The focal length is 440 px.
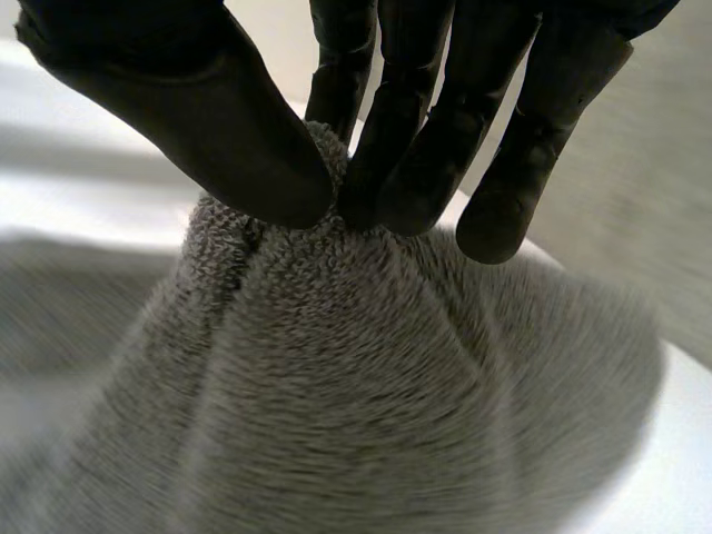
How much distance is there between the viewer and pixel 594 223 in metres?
0.607

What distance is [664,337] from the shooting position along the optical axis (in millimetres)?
552

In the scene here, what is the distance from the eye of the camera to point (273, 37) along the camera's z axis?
786 mm

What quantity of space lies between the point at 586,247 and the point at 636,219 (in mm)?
72

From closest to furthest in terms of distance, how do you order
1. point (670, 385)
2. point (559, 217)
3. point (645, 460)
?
point (645, 460), point (670, 385), point (559, 217)

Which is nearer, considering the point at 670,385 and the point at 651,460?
the point at 651,460

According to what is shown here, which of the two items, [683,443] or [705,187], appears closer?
[683,443]

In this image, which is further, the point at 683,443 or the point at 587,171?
the point at 587,171

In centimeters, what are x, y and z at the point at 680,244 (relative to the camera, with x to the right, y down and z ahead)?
(40.5, -2.4, 53.5)

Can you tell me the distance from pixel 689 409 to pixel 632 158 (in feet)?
1.041

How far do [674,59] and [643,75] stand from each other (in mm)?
33

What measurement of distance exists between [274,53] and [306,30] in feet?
0.245

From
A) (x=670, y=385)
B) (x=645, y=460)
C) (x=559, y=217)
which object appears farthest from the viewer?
(x=559, y=217)

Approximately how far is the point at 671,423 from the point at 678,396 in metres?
0.070

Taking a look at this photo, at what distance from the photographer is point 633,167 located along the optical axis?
56.7 centimetres

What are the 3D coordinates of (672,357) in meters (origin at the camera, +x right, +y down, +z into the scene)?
(0.379, 0.112, 0.513)

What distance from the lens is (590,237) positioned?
2.011 feet

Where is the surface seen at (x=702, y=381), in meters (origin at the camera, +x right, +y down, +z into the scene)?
(0.397, 0.133, 0.491)

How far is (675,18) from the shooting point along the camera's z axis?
1.722ft

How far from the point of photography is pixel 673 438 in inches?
14.40

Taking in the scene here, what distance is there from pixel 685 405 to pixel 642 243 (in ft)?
0.724

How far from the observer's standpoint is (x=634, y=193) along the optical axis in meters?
0.569

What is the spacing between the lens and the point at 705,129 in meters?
0.510
